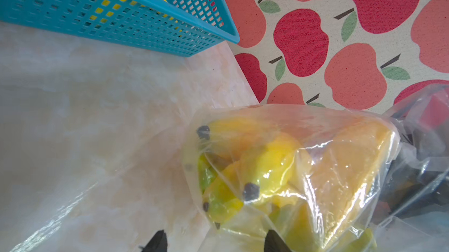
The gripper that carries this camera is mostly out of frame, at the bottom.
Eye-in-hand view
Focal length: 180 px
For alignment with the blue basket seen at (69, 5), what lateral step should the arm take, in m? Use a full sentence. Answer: The side-to-side move that centers the gripper on the blue basket seen at (69, 5) is 0.137 metres left.
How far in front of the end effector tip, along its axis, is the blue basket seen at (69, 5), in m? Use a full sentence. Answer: The remaining forward travel before the fingers are even with the blue basket seen at (69, 5) is 0.139 metres.
